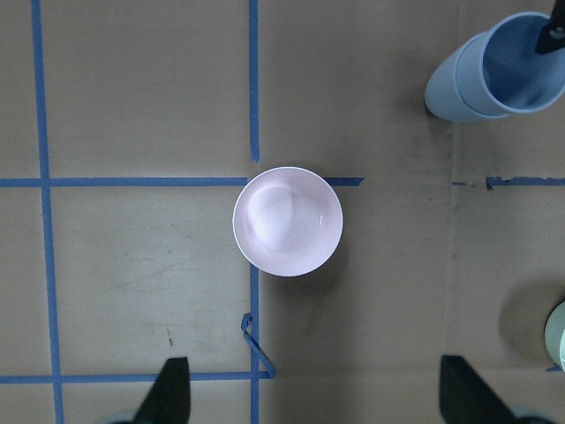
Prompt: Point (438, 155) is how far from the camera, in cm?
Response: 48.5 centimeters.

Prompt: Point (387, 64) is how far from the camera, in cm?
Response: 47.0 centimeters.

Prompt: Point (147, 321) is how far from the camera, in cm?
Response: 49.0 centimeters.

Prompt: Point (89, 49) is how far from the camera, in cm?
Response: 45.3 centimeters.

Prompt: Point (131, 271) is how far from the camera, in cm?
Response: 48.3 centimeters.

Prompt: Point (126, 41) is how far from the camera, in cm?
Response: 45.4 centimeters.

